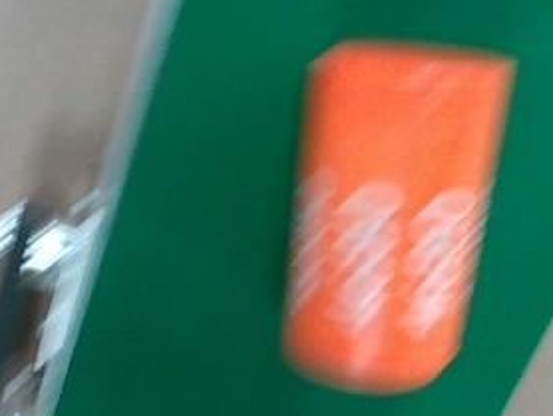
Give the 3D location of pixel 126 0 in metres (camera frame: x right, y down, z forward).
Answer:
(-0.052, -0.071, 0.265)

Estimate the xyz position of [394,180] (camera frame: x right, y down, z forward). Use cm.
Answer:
(2.9, -0.7, 19.7)

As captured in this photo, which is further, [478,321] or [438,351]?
[478,321]

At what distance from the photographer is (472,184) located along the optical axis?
20.2cm

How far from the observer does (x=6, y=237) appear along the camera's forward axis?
24.3 cm

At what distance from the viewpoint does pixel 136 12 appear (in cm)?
26.7

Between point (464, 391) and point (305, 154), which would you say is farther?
point (464, 391)

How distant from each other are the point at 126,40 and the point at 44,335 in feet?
0.346

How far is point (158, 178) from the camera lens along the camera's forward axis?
0.216m

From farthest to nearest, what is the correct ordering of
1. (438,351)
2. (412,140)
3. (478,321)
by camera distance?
(478,321)
(438,351)
(412,140)

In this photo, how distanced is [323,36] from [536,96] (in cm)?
6.4

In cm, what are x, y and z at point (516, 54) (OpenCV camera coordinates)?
(6.5, -4.2, 22.3)

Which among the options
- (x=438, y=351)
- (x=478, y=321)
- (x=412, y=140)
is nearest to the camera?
(x=412, y=140)

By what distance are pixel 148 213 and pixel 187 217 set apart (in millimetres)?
12

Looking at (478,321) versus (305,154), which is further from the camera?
(478,321)

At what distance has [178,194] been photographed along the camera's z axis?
8.61 inches

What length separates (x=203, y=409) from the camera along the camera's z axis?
0.244 meters

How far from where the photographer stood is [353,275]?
8.12 inches

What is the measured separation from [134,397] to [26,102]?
111 mm

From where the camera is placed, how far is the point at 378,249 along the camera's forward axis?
0.662ft

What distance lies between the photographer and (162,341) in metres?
0.233

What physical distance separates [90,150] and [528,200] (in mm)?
148

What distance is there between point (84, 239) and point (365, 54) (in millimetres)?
93
